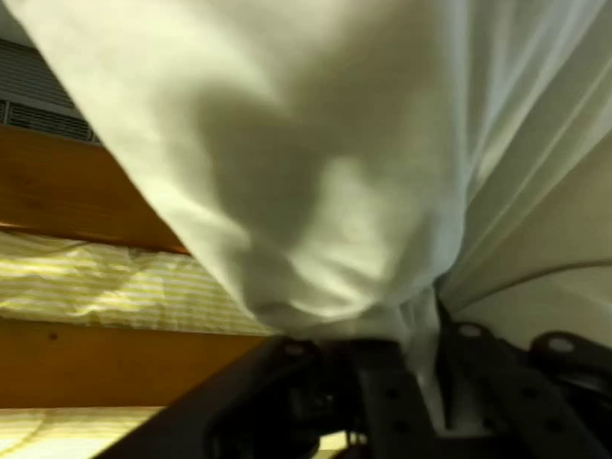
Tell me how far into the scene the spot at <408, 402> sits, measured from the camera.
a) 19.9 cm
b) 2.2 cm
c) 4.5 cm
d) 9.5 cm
d
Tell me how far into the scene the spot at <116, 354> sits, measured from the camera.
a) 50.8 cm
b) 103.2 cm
a
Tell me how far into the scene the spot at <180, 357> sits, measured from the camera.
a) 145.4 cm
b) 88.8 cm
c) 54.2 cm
c
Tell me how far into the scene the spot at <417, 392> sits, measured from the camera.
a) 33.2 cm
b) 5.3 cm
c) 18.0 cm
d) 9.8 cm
d
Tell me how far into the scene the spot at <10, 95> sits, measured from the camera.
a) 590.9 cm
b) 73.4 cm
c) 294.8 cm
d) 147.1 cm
d
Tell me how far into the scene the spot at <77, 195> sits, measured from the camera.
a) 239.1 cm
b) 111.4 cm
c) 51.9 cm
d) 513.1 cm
c
